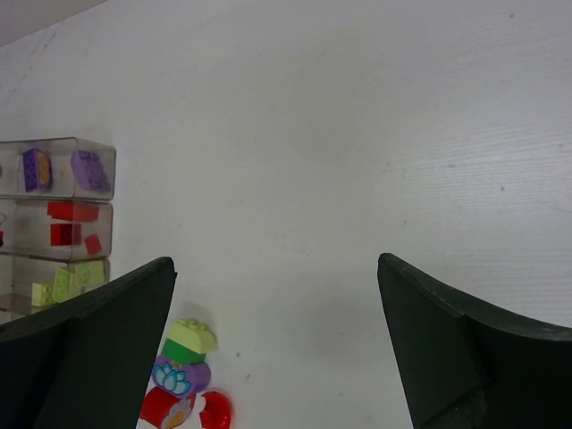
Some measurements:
As seen in the photo, which lies farther from the camera: the spot at [315, 23] or the spot at [33, 189]? Tell me briefly.

I'd go with the spot at [33, 189].

How far does the spot at [251, 45] lie from the point of view of this shot in centimetres? Round it. Tell me briefly.

About 41 cm from the camera.

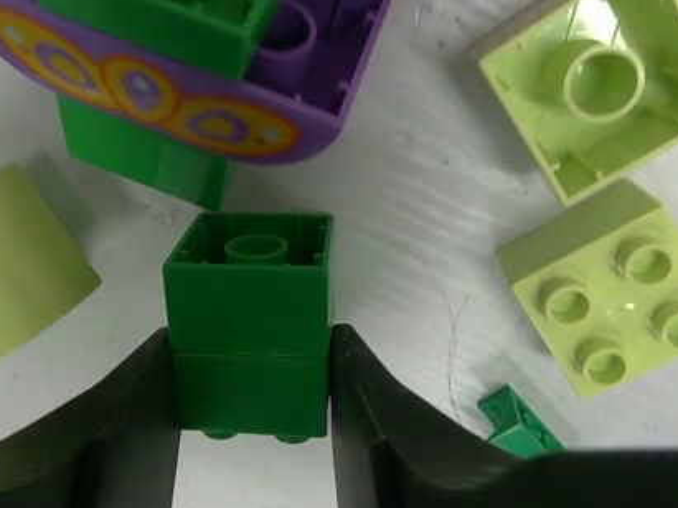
As seen in the photo, which lies farther from the camera: the spot at [78, 157] or the spot at [513, 429]? Tell me briefly.

I'd go with the spot at [513, 429].

How far does the spot at [220, 348] lie from the point of view of this shot in centimetres? Round it. Tell me briefly.

About 13 cm from the camera.

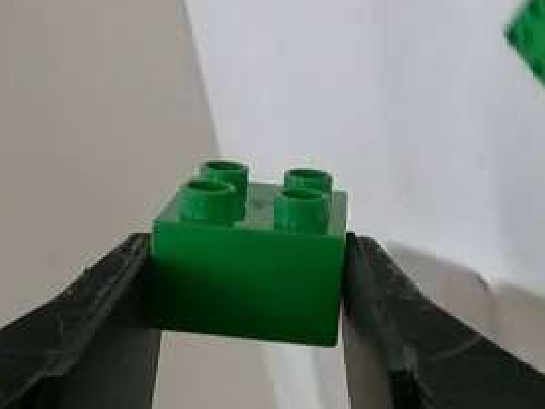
As seen in the photo, which lies farther from the camera: the spot at [487, 314] or the spot at [341, 108]? Tell me briefly.

I'd go with the spot at [341, 108].

How far does the spot at [118, 361] lie from the point of view of this shot in centimetres? Round it. Tell me briefly.

About 11 cm from the camera.

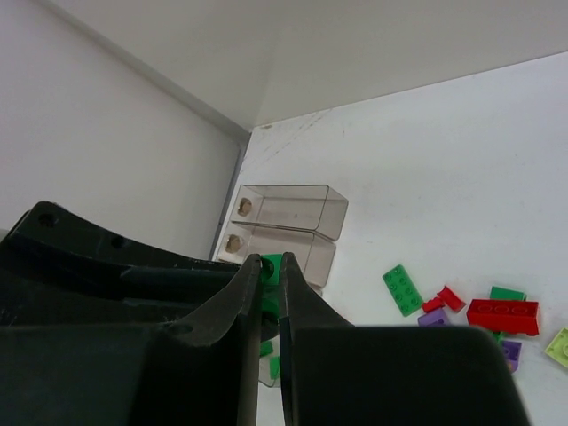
As seen in the photo, which lies farther from the camera: the spot at [123, 228] or the spot at [0, 79]? Tell me briefly.

I'd go with the spot at [123, 228].

How far does the spot at [85, 212] lie from the point of view of this shot in centimetres? Round it. Tell me briefly.

About 69 cm from the camera.

